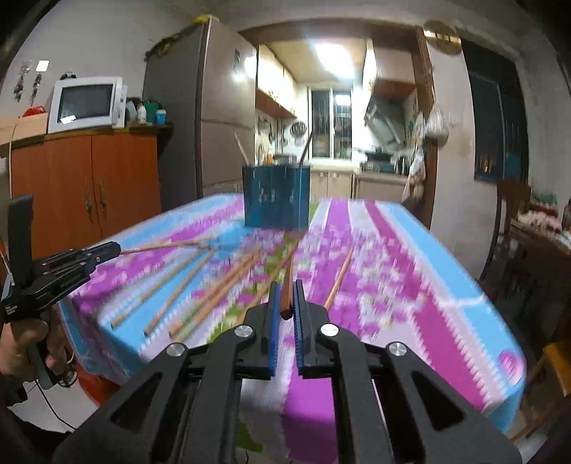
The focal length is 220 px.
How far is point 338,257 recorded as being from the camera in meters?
0.34

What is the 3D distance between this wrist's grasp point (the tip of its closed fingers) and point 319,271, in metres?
0.18

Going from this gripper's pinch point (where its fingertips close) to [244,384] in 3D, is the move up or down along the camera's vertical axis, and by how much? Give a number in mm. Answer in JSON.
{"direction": "down", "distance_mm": 74}

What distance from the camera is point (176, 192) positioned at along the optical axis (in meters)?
1.10

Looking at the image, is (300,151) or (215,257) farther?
(300,151)

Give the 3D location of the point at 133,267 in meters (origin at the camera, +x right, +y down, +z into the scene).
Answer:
(-0.256, 0.051, 0.299)

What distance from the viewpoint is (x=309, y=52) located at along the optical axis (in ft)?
6.54

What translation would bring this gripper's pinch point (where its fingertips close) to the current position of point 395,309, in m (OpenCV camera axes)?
(0.119, 0.045, 0.084)

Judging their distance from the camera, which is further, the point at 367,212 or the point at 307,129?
the point at 307,129

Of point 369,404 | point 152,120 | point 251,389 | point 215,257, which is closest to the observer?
point 369,404

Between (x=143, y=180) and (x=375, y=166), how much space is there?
209.2 centimetres

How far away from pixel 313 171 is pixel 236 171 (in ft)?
6.97

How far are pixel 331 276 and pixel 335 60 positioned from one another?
3.08 meters

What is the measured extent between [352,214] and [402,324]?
43.8 cm

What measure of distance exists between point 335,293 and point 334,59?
10.212 feet

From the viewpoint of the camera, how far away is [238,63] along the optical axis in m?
1.04

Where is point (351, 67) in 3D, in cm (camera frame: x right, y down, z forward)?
(91.2, -237.3, 230.1)

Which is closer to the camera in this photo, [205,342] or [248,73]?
[205,342]

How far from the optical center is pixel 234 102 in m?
1.12

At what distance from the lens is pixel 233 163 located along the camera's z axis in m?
1.24

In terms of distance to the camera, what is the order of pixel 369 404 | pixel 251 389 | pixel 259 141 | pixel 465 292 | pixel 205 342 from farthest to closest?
pixel 259 141, pixel 465 292, pixel 205 342, pixel 251 389, pixel 369 404

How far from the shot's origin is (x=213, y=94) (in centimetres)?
94.0

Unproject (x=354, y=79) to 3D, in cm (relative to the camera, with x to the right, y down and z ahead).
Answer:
(108.8, -251.6, 273.3)

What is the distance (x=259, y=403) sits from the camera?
0.393 ft

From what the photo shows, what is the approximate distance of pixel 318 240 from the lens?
413mm

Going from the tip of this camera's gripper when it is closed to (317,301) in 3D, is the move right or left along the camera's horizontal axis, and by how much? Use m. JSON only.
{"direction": "right", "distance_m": 0.033}
